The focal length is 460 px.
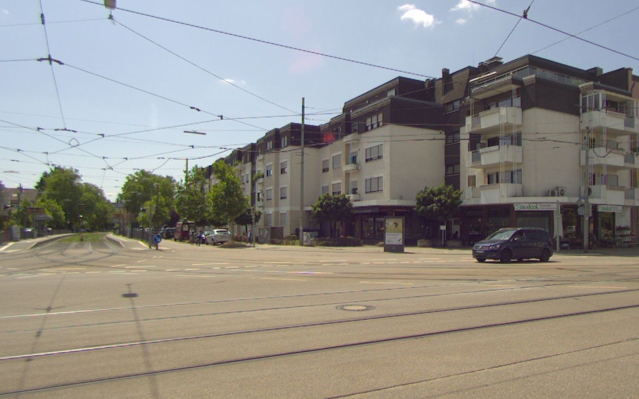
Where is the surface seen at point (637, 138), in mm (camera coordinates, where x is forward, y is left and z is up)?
(39183, -28198, 5277)

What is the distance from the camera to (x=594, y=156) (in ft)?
99.6

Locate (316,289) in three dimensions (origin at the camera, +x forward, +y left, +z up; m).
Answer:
(10.40, 0.05, -1.96)

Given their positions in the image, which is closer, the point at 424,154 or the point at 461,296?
the point at 461,296

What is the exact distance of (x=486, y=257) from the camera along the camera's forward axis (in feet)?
71.9

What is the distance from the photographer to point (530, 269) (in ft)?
50.4

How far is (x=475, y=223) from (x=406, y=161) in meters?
7.88

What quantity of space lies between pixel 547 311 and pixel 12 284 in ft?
36.9

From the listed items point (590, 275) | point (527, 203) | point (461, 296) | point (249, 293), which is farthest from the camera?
point (527, 203)

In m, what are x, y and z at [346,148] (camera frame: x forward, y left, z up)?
(45.70, -2.77, 4.88)

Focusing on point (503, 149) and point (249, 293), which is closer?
point (249, 293)

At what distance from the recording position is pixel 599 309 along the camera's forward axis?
7.83 m

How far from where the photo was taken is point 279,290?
1011 centimetres

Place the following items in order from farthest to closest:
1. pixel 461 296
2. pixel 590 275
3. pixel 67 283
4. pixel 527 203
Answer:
pixel 527 203
pixel 590 275
pixel 67 283
pixel 461 296

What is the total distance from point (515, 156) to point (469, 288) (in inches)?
1034

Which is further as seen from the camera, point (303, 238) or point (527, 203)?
point (303, 238)

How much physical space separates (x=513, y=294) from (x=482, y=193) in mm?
26774

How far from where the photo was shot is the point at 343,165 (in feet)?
148

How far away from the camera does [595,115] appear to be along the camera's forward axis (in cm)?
3399

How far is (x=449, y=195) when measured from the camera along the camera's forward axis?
34.5 m

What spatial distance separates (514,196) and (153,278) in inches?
1101

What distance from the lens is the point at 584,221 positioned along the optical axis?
1212 inches

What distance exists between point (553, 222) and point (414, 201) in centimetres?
1056
